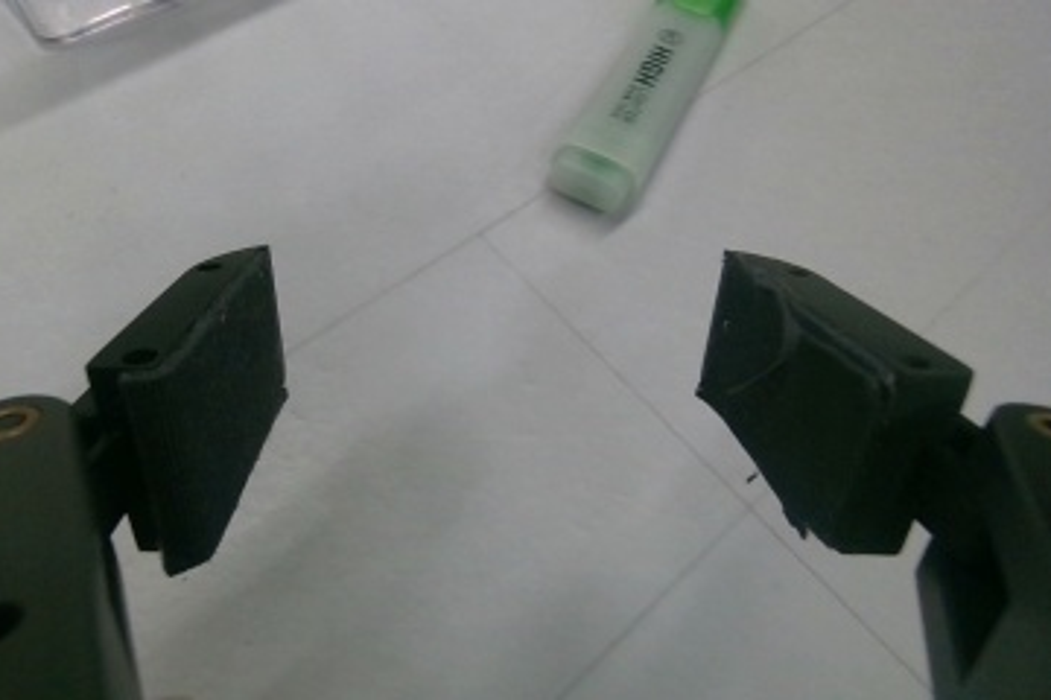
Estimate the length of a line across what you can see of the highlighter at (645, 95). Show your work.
Real size ≈ 2.4 cm
Opposite edges: (608, 75), (682, 115)
Size in the image = √((682 - 608)² + (115 - 75)²) = 84 px
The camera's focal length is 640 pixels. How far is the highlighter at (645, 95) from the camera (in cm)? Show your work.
Distance = focal length · real size / size in the image = 640 · 2.4 / 84 = 18.3 cm
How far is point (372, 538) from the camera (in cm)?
13.1
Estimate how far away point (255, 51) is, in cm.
19.9
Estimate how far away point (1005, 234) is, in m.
0.175
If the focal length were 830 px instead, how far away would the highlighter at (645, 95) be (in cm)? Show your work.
Distance = focal length · real size / size in the image = 830 · 2.4 / 84 = 23.7 cm
